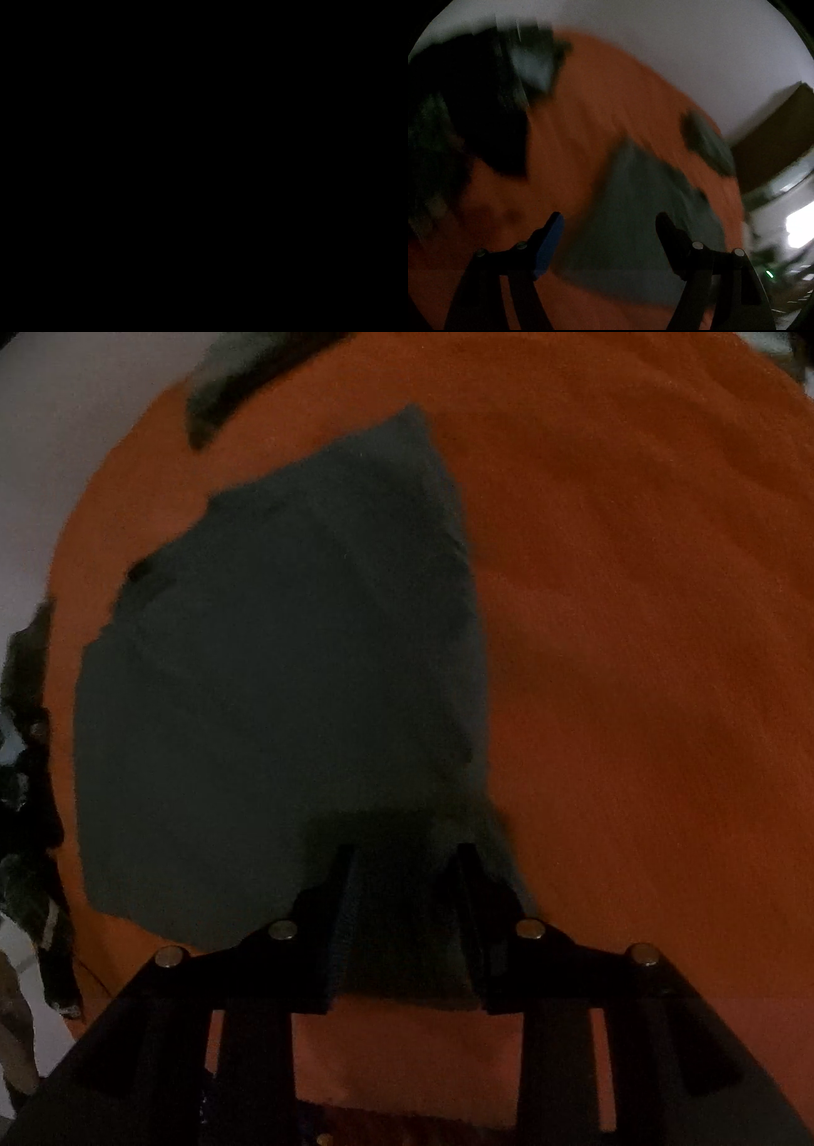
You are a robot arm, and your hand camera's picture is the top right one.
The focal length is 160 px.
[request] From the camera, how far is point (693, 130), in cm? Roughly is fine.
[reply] 56 centimetres
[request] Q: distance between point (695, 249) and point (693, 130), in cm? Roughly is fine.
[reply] 60 centimetres
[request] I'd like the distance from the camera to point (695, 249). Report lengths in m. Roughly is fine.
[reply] 0.07 metres
